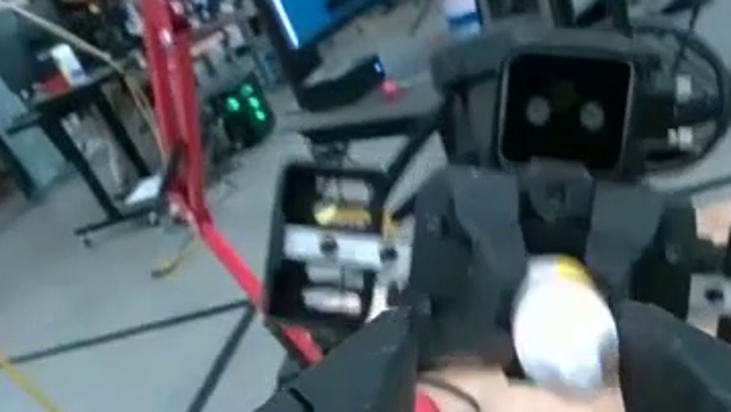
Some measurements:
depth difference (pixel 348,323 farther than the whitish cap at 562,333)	11.7 centimetres
